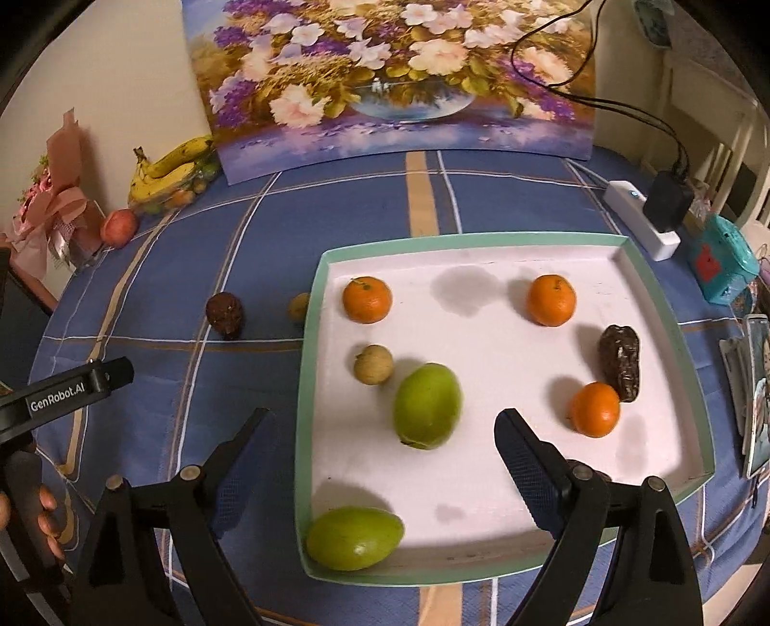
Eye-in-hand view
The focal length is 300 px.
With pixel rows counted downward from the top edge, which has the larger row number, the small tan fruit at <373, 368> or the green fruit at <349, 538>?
The green fruit.

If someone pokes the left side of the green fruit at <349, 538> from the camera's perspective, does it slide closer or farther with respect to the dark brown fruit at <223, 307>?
Farther.

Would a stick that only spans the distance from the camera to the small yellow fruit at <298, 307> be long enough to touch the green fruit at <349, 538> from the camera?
Yes.

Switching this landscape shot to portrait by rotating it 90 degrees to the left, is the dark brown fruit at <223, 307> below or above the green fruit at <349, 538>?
Below.

